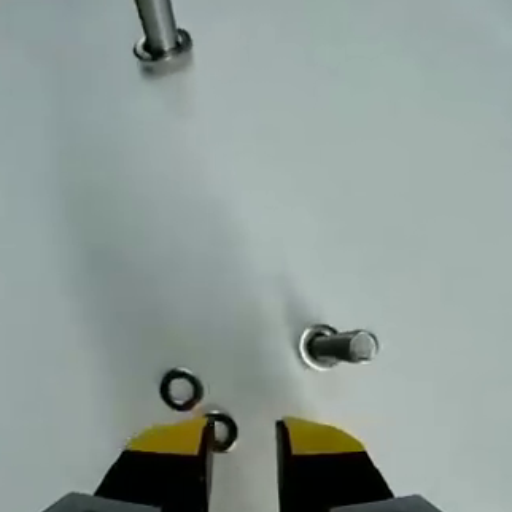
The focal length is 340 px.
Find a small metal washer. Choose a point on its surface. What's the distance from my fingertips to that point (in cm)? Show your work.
Where the fingertips would meet: pixel (258, 409), depth ≈ 12.8 cm
Small metal washer: pixel (185, 376), depth ≈ 14.2 cm
Ahead = object depth - fingertip depth = 14.2 - 12.8 = 1.4 cm
Right of the fingertips ≈ -3.1 cm
Down from the fingertips ≈ -1.0 cm
Straight-line distance = √(ahead² + right² + down²) = √(1.4² + (-3.1)² + (-1.0)²) = 3.5 cm
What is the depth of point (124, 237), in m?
0.158
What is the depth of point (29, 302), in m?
0.152
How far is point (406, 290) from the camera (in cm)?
14.7
